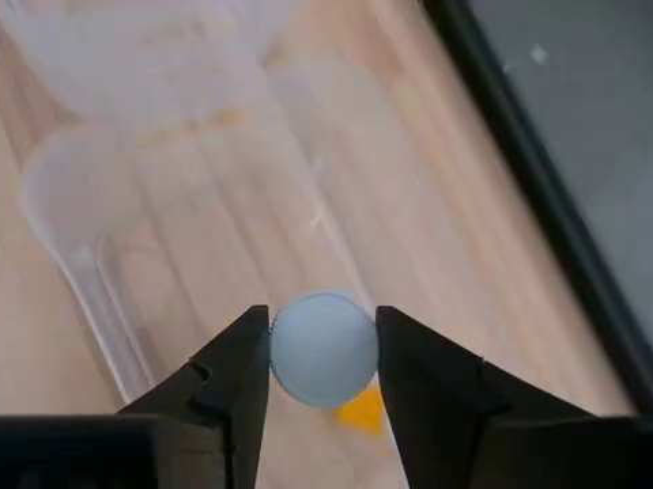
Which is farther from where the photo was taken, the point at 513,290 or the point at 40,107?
the point at 513,290

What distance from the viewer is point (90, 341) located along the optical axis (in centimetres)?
19.9

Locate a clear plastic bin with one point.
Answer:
(187, 177)

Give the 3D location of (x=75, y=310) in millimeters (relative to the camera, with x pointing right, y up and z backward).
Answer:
(-120, -31, -199)

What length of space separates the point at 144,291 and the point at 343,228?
0.375 ft

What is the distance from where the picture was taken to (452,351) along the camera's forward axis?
3.20 inches

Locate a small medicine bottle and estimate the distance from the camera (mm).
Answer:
(324, 349), 107 mm

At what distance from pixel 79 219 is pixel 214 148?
0.079m

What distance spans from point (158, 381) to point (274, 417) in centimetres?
6.0

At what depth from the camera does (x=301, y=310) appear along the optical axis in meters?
0.109

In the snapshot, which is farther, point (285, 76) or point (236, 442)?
point (285, 76)

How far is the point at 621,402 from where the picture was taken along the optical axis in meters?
0.300

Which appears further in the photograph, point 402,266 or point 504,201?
point 504,201

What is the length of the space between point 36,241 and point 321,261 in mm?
145

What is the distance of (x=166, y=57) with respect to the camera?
24.1 centimetres

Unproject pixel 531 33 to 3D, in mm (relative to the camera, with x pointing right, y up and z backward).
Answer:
(150, 156, -340)

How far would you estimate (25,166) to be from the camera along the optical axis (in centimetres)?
20.4

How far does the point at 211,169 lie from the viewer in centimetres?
23.7

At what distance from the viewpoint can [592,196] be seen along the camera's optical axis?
0.324 m
